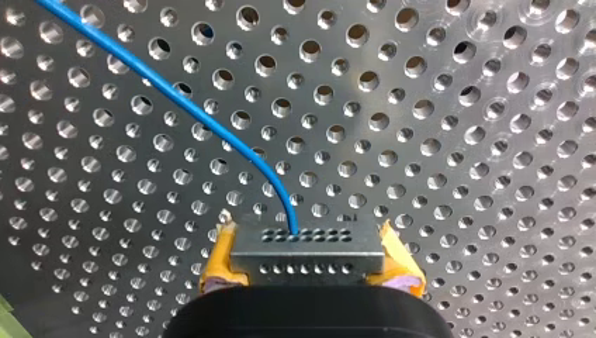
Operator: How far off is the spot at (x=467, y=279) from whoever took this picture? (in metres)
Robot: Maybe 0.246 m.
Operator: how far is the spot at (x=540, y=180) from the spot at (x=471, y=310) in real life
(in metres)
Robot: About 0.095 m.
Operator: For the log: distance between the spot at (x=418, y=210) and the spot at (x=467, y=279)? (in metres)
Robot: Straight line: 0.061 m.
Operator: Verify: the spot at (x=471, y=310) has smaller depth from the camera than the spot at (x=156, y=64). Yes or no?
Robot: No
Operator: Please report the distance between the lens and the spot at (x=293, y=297). (in metres)
Robot: It's roughly 0.081 m from the lens.
Operator: How distant is the spot at (x=45, y=85) from the spot at (x=156, y=64)? (in metres)
Robot: 0.053 m or so.
Operator: How far away from the viewer does the spot at (x=45, y=85) sit? (in metres)
Robot: Estimated at 0.190 m.
